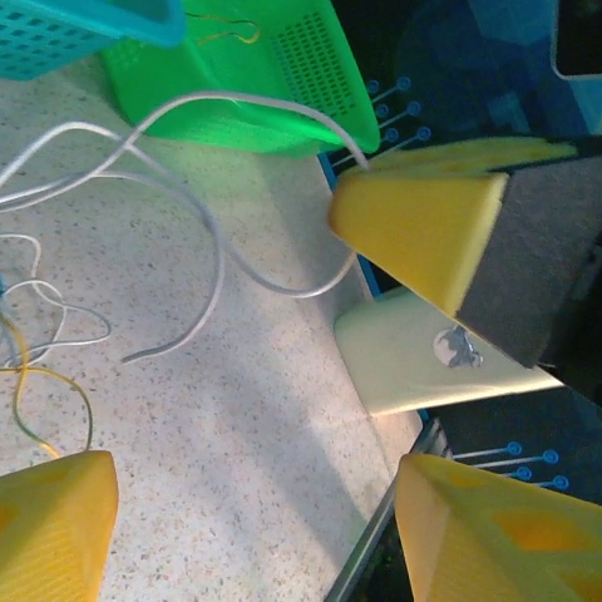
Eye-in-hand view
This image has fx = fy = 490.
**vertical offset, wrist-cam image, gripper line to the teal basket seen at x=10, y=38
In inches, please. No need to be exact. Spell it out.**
Up: three inches

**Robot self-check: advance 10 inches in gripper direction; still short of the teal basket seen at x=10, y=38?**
No

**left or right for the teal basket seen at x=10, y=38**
Left

